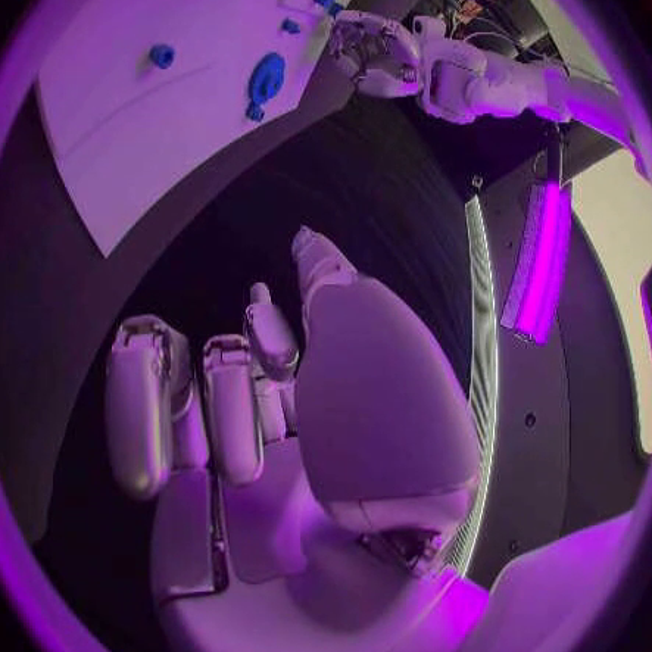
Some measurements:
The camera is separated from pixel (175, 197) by 20 cm.
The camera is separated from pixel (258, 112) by 20 cm.
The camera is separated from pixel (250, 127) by 24 cm.
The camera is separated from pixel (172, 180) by 16 cm.
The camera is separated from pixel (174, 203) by 20 cm.
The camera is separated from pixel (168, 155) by 13 cm.
